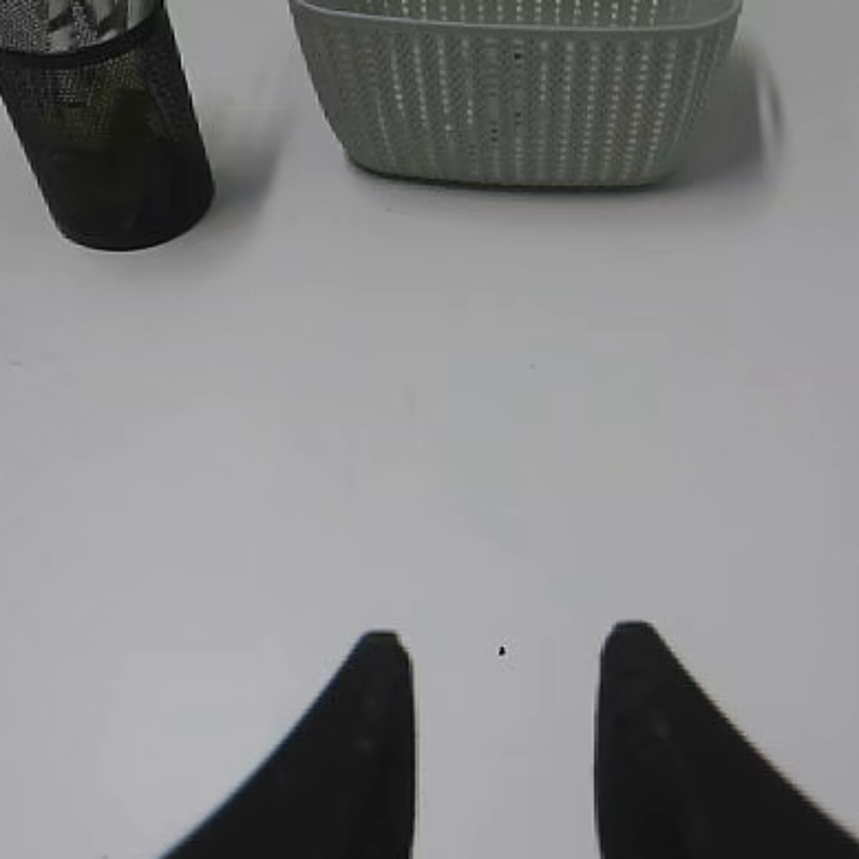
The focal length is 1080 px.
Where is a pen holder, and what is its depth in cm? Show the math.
Pixel: (93, 122)
Endpoints: (19, 135), (187, 89)
Span in pixels = √((187 − 19)² + (135 − 89)²) = 174 px
True span ≈ 7.2 cm
Distance = focal length × true span ÷ span in pixels = 1080 × 7.2 ÷ 174 = 44.7 cm
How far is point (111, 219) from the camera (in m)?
0.480
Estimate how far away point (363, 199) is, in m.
0.515
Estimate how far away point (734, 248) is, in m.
0.495
